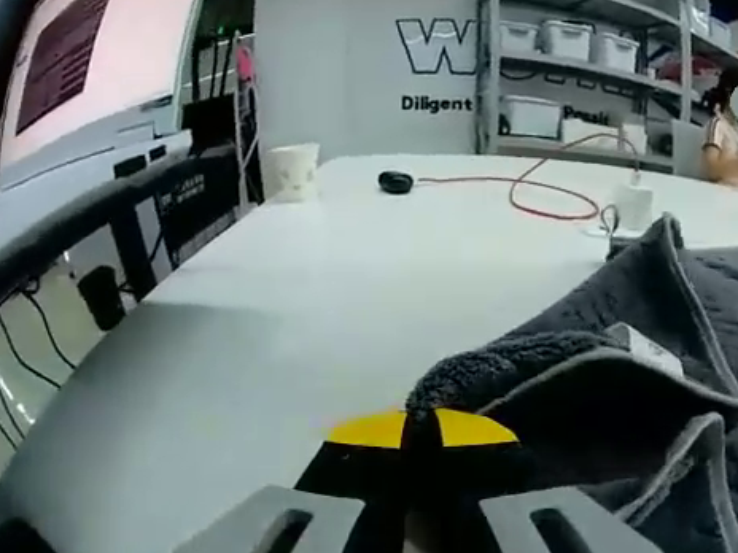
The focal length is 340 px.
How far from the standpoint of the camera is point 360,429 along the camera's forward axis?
0.095 meters

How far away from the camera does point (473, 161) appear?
2.510 feet

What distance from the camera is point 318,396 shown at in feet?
0.546

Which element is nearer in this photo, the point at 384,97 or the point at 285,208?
the point at 285,208

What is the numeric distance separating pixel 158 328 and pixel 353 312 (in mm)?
159

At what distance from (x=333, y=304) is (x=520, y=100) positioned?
2177 mm

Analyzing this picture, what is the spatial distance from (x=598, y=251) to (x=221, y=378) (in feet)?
1.143

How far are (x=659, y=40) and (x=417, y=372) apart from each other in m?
3.479

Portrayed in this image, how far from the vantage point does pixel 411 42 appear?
2.028 meters

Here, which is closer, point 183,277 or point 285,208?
point 183,277

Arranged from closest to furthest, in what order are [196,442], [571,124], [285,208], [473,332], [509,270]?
[196,442] < [473,332] < [509,270] < [285,208] < [571,124]

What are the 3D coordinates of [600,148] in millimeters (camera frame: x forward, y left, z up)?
(1789, -1559, 881)

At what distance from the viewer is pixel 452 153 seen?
2.363 m

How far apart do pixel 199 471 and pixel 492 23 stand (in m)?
2.169

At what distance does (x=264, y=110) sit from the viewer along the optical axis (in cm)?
219.3

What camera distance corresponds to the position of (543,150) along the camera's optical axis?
1.978 metres

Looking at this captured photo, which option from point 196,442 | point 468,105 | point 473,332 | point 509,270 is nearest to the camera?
point 196,442

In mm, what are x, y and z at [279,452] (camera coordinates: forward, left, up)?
(136, 43, -79)

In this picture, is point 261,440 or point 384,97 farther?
point 384,97

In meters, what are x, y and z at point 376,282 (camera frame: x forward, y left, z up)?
(0.269, -0.006, -0.004)

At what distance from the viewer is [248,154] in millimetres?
2223

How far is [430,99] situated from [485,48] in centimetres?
57.5

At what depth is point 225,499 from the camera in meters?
0.111
